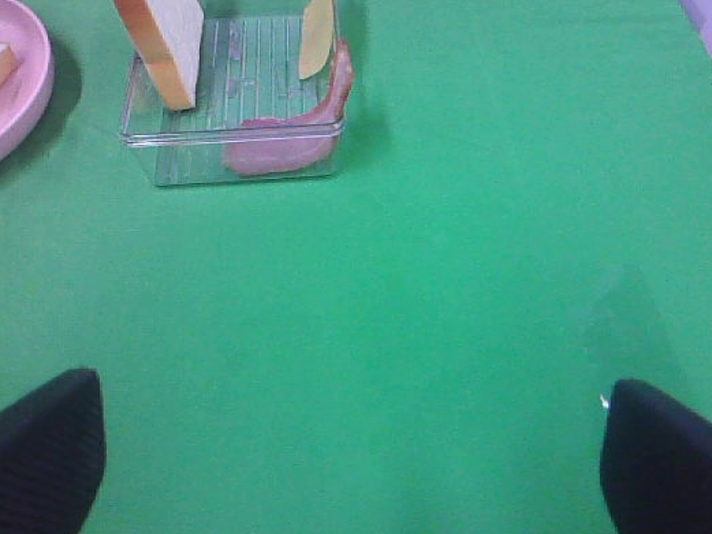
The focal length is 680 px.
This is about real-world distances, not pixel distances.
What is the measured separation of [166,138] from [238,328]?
0.397 feet

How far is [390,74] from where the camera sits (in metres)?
0.494

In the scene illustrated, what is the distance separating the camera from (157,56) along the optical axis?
433mm

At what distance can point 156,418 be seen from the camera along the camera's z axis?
1.159 ft

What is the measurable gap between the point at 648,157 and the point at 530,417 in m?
0.200

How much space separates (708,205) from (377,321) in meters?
0.216

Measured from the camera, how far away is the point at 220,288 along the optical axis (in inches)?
15.57

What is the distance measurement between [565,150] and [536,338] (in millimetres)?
142

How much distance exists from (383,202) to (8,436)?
347 mm

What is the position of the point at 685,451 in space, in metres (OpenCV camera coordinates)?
(0.046, 0.026, 0.098)

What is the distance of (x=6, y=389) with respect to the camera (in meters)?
0.365

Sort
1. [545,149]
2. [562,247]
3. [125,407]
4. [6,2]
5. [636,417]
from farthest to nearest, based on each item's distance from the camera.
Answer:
1. [6,2]
2. [545,149]
3. [562,247]
4. [125,407]
5. [636,417]

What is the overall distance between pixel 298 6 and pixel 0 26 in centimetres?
22.2

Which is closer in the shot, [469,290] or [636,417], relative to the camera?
[636,417]

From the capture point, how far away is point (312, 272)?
0.400 m

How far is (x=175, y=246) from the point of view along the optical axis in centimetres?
41.4

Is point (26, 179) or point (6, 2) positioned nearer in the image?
point (26, 179)

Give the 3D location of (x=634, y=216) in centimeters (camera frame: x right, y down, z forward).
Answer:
(16.8, -3.1, 41.3)

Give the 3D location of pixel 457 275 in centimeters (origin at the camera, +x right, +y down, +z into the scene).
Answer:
(5.8, 0.5, 39.5)

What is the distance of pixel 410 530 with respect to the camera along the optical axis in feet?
1.045

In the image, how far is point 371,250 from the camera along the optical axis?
0.407 m

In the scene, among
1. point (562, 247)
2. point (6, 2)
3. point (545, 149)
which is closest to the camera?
point (562, 247)

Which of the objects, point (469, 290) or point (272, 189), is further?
point (272, 189)
